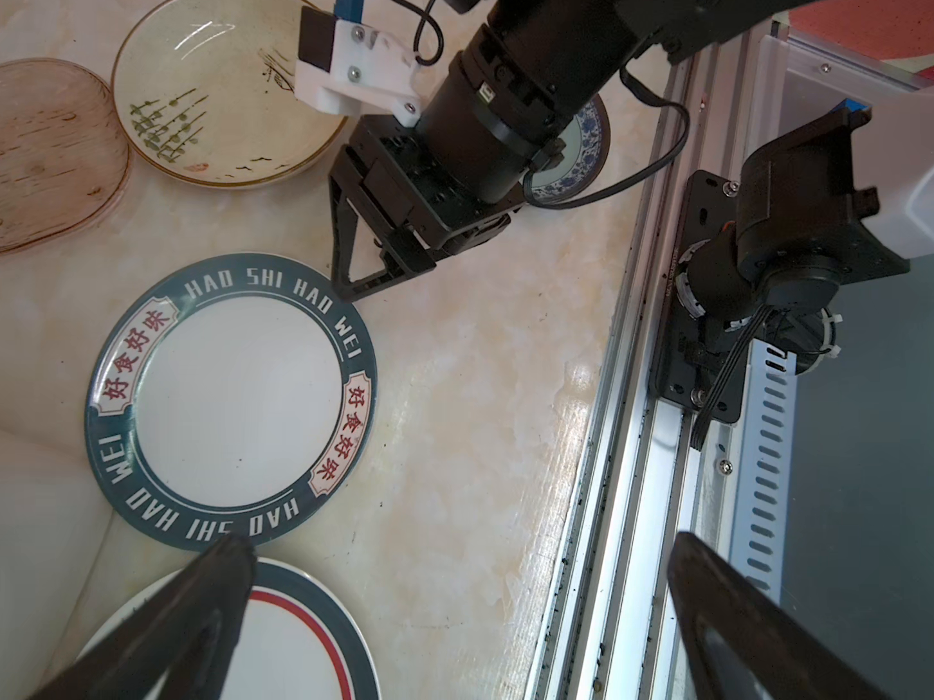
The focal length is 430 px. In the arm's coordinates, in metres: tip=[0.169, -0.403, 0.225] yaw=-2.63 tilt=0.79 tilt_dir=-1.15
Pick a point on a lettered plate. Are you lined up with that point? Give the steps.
Lettered plate: pixel (230, 397)
Where the gripper would land if lowered straight down: (427, 490)
Gap right in the picture ≈ -0.136 m
Gap up in the picture ≈ 0.058 m
Picture right, in the arm's axes = (cos(yaw), sin(yaw)) = (cos(-2.63), sin(-2.63)) = (-0.872, -0.490)
Picture up, in the arm's axes = (-sin(yaw), cos(yaw)) = (0.490, -0.872)
Move = gap right × picture right + gap up × picture up = -0.136 × (-0.872, -0.490) + 0.058 × (0.490, -0.872) = (0.147, 0.016) m
New position = tip + move = (0.169, -0.403) + (0.147, 0.016) = (0.316, -0.387) m
Distance to move = √(0.147² + 0.016²) = 0.148 m
Lined up (within 0.02 m)? 0.148 ≥ 0.02, so no
